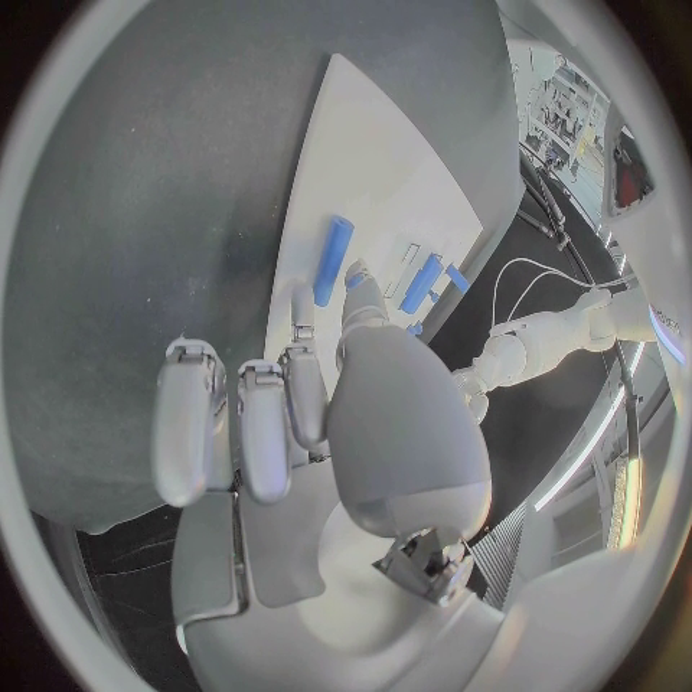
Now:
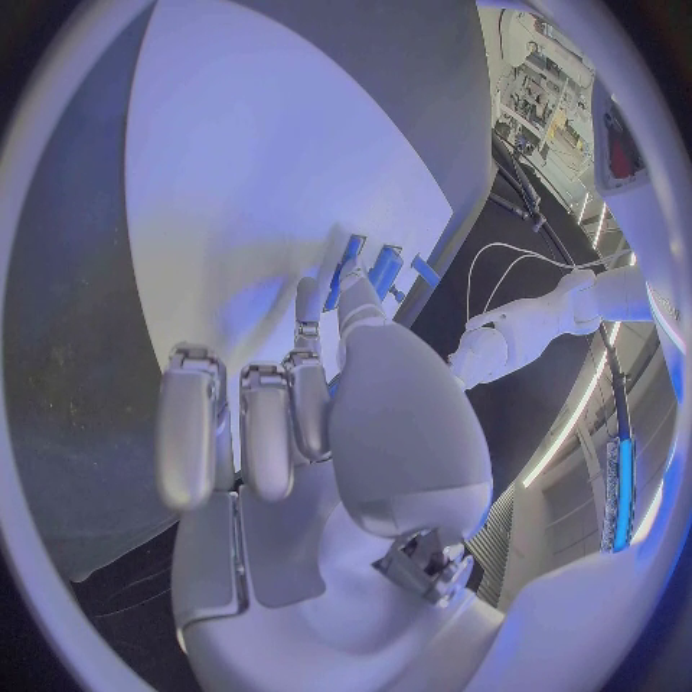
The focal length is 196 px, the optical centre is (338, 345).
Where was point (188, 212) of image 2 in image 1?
[326, 207]
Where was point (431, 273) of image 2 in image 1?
[462, 280]
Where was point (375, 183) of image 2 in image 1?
[428, 205]
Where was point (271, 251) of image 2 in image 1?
[362, 244]
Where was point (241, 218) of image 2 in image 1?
[352, 219]
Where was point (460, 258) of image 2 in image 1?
[487, 270]
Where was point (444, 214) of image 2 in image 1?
[475, 229]
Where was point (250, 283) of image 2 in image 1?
[345, 264]
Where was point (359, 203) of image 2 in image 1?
[416, 219]
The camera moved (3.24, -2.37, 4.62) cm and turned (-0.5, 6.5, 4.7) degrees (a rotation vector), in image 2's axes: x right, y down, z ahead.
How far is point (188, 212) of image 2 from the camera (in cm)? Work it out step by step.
In image 1: (326, 207)
Lens distortion: too large to triangulate
Depth by eye ≈ 5.3 cm
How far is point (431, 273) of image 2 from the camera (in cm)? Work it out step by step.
In image 1: (462, 280)
Lens distortion: too large to triangulate
Depth by eye ≈ 23.6 cm
